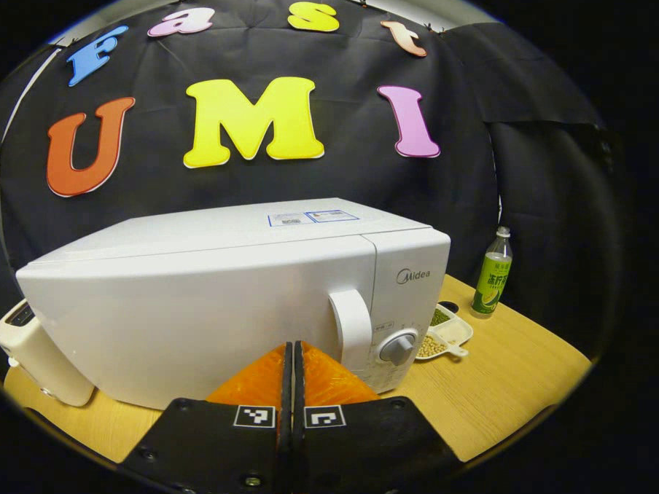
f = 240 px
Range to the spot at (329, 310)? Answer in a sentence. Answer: The depth of the spot at (329, 310) is 147 mm.
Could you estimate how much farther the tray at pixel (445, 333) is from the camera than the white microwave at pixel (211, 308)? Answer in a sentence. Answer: In this image, the tray at pixel (445, 333) is behind the white microwave at pixel (211, 308) by roughly 223 mm.
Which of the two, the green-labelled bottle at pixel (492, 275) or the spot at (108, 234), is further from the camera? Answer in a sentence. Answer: Of the pair the green-labelled bottle at pixel (492, 275) and the spot at (108, 234), the one farther out is the green-labelled bottle at pixel (492, 275).
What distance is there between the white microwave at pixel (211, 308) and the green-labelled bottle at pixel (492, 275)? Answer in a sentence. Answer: The white microwave at pixel (211, 308) and the green-labelled bottle at pixel (492, 275) are 435 mm apart.
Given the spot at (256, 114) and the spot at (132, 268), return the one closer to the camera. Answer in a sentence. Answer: When the spot at (256, 114) and the spot at (132, 268) are compared by distance to the camera, the closer is the spot at (132, 268).
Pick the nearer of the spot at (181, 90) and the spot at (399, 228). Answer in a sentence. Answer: When the spot at (181, 90) and the spot at (399, 228) are compared by distance to the camera, the closer is the spot at (399, 228).
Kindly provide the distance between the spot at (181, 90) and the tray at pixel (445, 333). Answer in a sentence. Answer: The estimated distance from the tray at pixel (445, 333) to the spot at (181, 90) is 823 mm.
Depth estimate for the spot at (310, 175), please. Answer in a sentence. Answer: The depth of the spot at (310, 175) is 548 mm.
